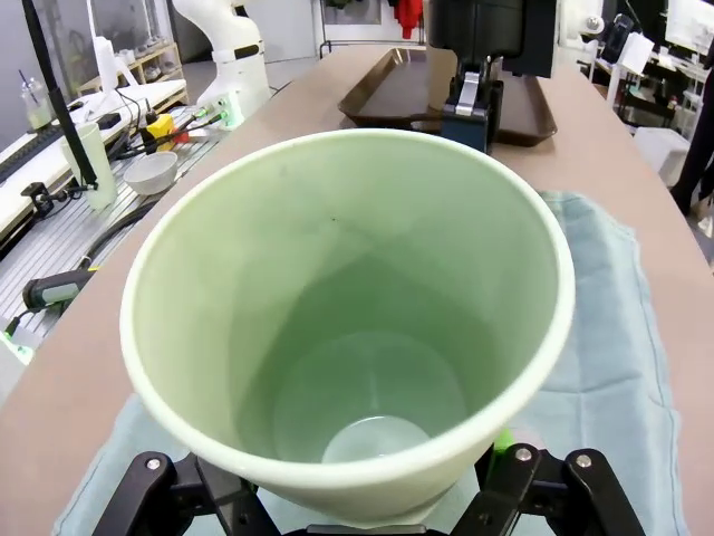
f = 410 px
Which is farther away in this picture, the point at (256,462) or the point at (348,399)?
The point at (348,399)

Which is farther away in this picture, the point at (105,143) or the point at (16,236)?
The point at (105,143)

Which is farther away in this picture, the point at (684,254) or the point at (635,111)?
The point at (635,111)

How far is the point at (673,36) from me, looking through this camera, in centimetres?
179.6 centimetres

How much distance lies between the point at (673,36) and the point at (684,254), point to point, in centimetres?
285.5 centimetres

